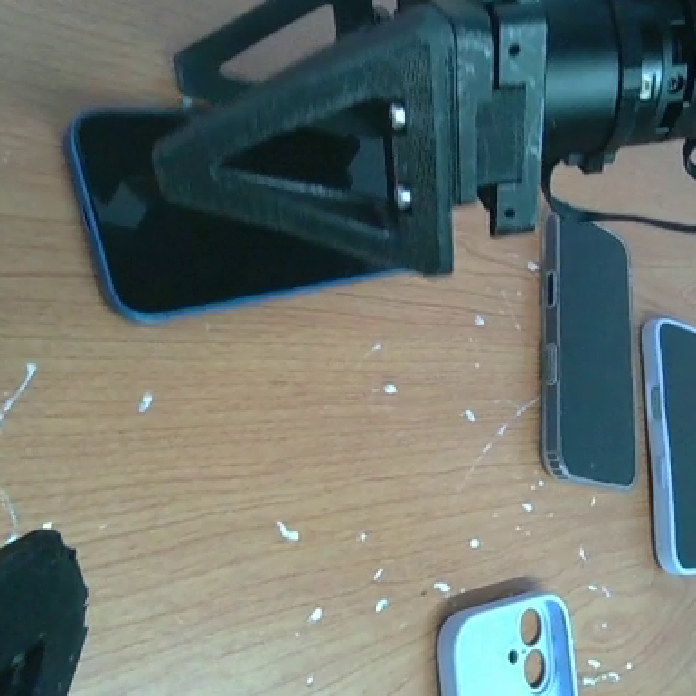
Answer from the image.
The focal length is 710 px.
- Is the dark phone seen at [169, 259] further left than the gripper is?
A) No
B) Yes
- B
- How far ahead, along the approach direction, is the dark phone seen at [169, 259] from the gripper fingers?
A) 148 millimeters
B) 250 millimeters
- A
